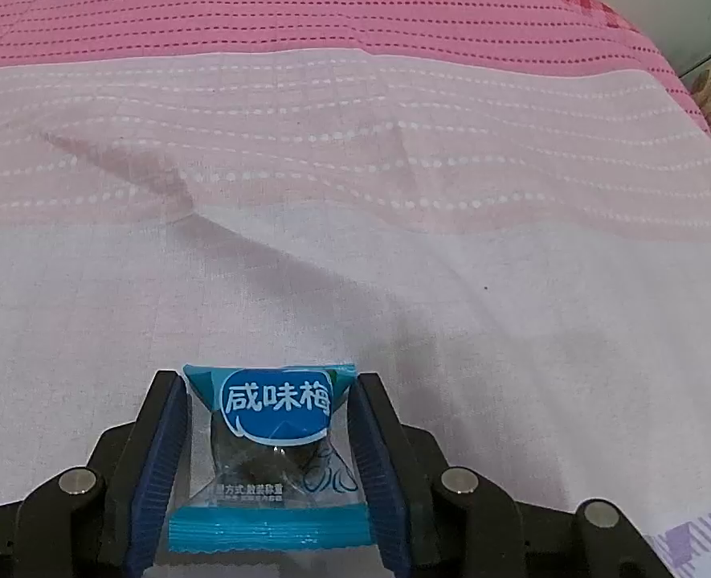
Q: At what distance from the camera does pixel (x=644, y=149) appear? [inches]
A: It's 9.4 in away.
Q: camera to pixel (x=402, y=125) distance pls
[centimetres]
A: The camera is 21.0 cm from pixel (x=402, y=125).
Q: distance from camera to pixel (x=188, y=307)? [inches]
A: Depth: 5.4 in.
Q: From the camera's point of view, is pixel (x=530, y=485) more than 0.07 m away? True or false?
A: True
